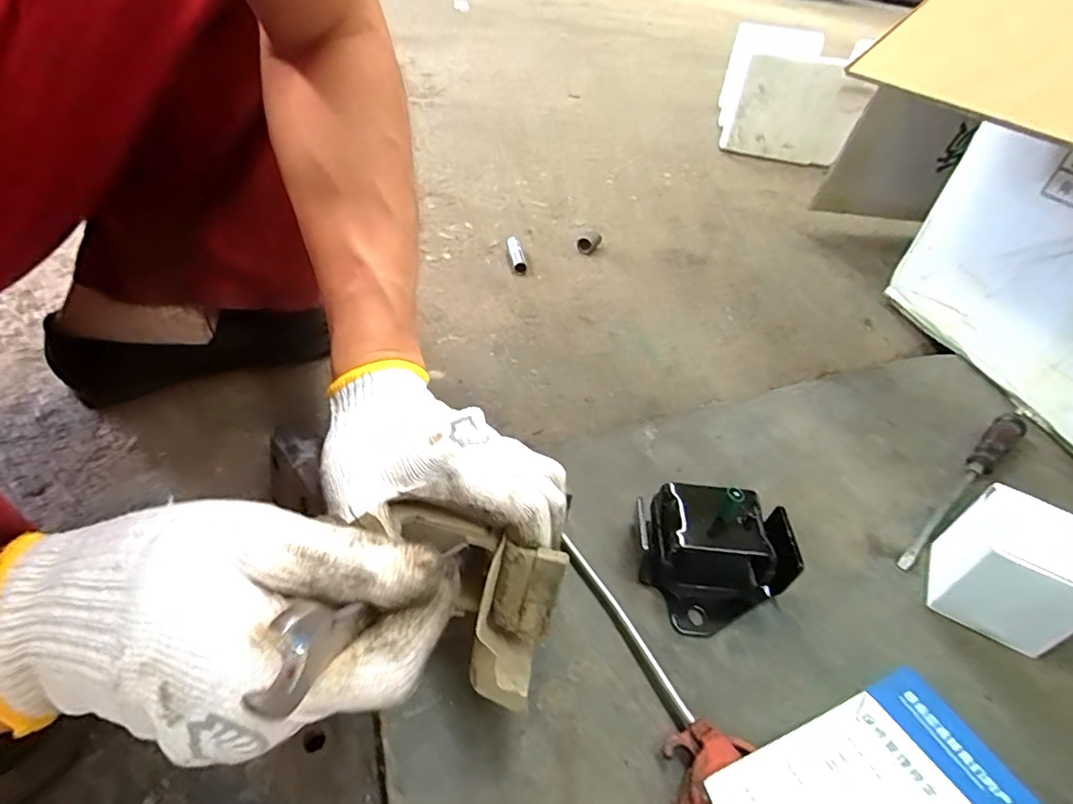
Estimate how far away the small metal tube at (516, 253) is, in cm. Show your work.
Opposite edges: (511, 236), (521, 274)
True size parallel to the image plane ≈ 5.8 cm
Size in pixels = sqrt((521 - 511)^2 + (274 - 236)^2) = 39 px
Focal length ≈ 550 px
Distance = focal length * true size / size in pixels = 550 * 5.8 / 39 = 81.8 cm
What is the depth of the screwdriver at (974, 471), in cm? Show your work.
Opposite edges: (1021, 413), (897, 567)
True size parallel to the image plane ≈ 17.2 cm
Size in pixels = sqrt((1021 - 897)^2 + (567 - 413)^2) = 198 px
Distance = focal length * true size / size in pixels = 550 * 17.2 / 198 = 47.8 cm
